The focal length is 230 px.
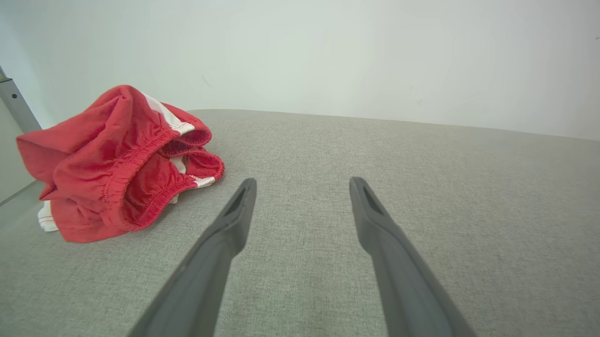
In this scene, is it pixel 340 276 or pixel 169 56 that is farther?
pixel 169 56

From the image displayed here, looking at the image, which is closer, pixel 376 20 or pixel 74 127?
pixel 74 127

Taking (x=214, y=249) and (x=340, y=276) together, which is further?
(x=340, y=276)

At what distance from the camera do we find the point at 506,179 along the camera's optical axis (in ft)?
0.915

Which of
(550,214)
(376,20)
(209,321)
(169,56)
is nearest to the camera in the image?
(209,321)

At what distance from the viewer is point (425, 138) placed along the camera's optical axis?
37.1 cm

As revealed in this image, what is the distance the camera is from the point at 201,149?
0.262m

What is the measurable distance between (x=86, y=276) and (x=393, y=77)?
2.170 ft

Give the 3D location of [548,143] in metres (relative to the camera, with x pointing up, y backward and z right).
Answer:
(0.063, -0.385, 0.453)

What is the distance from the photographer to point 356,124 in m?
0.417

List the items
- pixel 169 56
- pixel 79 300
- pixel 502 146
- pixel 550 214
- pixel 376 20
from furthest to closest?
1. pixel 169 56
2. pixel 376 20
3. pixel 502 146
4. pixel 550 214
5. pixel 79 300

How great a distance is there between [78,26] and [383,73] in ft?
2.621

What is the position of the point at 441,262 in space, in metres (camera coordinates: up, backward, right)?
(-0.073, -0.191, 0.123)

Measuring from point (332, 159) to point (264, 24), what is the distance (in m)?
0.426

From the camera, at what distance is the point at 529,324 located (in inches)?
6.19

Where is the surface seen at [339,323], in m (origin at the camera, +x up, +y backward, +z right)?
(-0.105, -0.161, 0.030)

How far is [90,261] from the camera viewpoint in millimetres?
193

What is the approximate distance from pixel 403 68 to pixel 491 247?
0.493 m

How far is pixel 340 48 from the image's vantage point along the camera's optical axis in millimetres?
541

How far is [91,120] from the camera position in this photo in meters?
0.184

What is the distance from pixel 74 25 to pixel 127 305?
779 millimetres

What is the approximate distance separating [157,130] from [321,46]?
1.518 ft

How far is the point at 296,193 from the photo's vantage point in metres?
0.250
